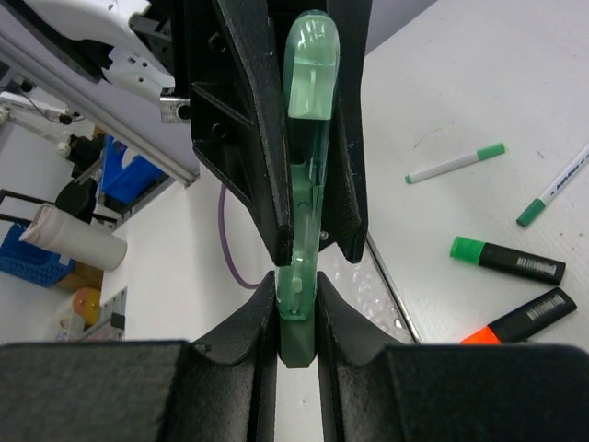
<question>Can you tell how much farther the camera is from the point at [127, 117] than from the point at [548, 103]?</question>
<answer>About 256 mm.</answer>
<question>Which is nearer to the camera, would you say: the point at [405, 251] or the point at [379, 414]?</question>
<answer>The point at [379, 414].</answer>
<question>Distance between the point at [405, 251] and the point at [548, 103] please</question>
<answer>About 245 mm.</answer>
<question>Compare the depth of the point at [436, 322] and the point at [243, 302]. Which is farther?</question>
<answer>The point at [243, 302].</answer>
